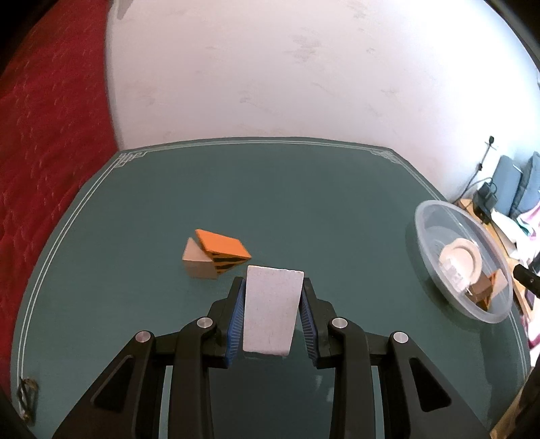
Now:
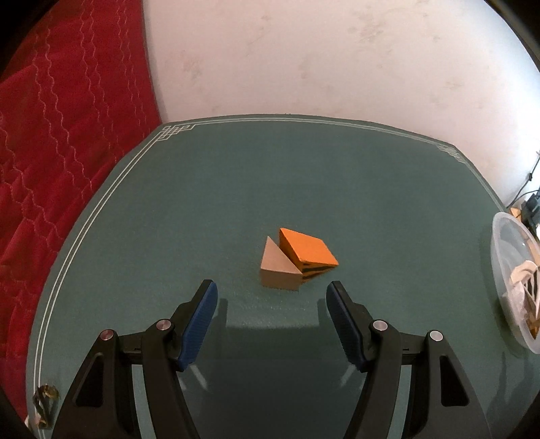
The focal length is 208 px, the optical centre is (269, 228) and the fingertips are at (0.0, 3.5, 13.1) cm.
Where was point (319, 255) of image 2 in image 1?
[230, 249]
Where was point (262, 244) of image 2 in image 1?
[186, 242]
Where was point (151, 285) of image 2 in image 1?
[110, 285]
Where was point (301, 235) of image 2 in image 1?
[214, 234]
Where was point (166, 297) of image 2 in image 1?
[121, 292]
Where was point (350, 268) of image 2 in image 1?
[266, 260]
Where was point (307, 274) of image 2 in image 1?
[221, 263]
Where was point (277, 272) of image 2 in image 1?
[194, 261]
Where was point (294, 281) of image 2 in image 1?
[210, 270]
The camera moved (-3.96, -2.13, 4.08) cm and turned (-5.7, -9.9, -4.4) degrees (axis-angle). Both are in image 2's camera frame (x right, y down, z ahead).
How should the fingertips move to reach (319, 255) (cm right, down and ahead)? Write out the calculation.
Match in image 1: (230, 249)
Lens distortion: small
Without the rotation = (230, 249) rotated by (5.7, 9.9, 4.4) degrees = (266, 226)
Shift in x = 266 - 319 = -53 px
Pixels from centre = 266 - 269 = -3 px
Depth = (focal length * move right - pixels from centre * move ahead) / shift = (208 * (-3.96) - (-3) * 4.08) / (-53) = (-823.68 - (-12.24)) / (-53) = -811.44 / (-53) = 15.3 cm
Right of the camera = (x - centre x) * depth / focal length = (319 - 269) * 15.3 / 208 = 3.7 cm
Down from the camera = (y - centre y) * depth / focal length = (255 - 228) * 15.3 / 208 = 2.0 cm
From the fingertips = (right, down, depth) - fingertips = (3.7, 2.0, 15.3) - (0.0, 3.5, 13.1) = (3.7, -1.5, 2.2) cm
Between the fingers? no
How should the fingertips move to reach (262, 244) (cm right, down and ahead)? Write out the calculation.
Match in image 1: (186, 242)
Lens distortion: too large to triangulate
Depth by eye ≈ 18.4 cm
Right of the camera = (x - centre x) * depth / focal length = (262 - 269) * 18.4 / 208 = -0.6 cm
Down from the camera = (y - centre y) * depth / focal length = (244 - 228) * 18.4 / 208 = 1.4 cm
From the fingertips = (right, down, depth) - fingertips = (-0.6, 1.4, 18.4) - (0.0, 3.5, 13.1) = (-0.6, -2.1, 5.3) cm
Between the fingers? no
